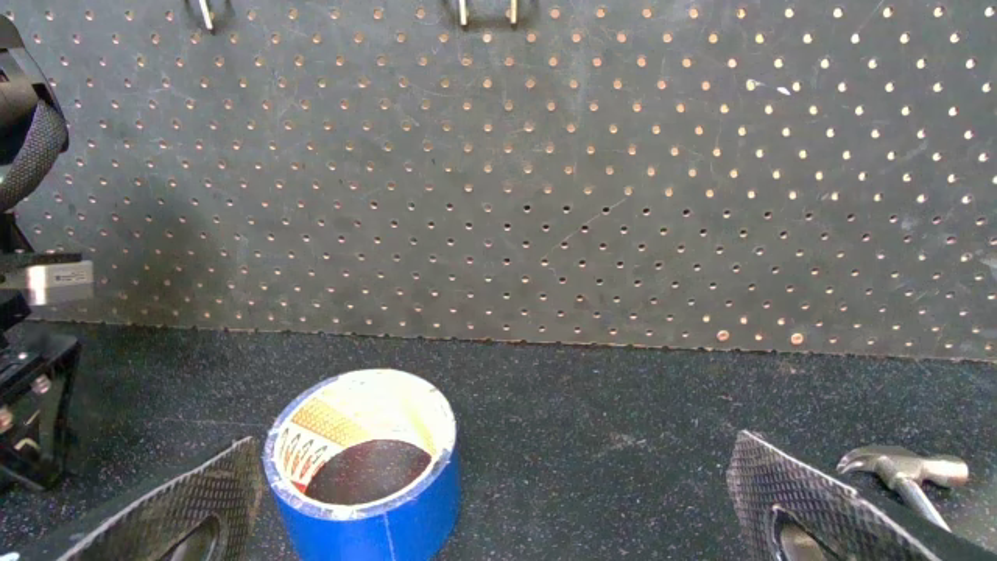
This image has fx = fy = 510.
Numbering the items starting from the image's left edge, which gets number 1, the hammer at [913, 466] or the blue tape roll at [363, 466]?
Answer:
the blue tape roll
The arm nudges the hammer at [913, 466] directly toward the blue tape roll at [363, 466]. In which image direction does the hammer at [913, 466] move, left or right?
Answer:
left
